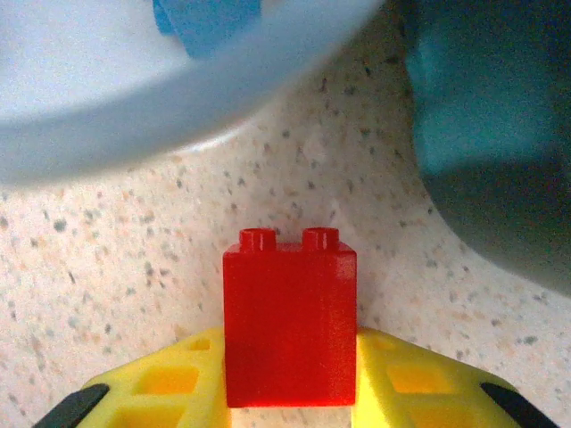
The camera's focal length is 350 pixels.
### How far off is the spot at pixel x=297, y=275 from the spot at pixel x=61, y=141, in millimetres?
around 69 millimetres

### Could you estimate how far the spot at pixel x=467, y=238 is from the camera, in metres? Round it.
around 0.09 metres

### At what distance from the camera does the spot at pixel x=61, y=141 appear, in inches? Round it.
around 3 inches

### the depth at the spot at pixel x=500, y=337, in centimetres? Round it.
around 10 centimetres

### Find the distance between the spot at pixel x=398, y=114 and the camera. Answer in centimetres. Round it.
around 10 centimetres

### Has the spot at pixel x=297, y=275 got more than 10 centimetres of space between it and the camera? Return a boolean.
false

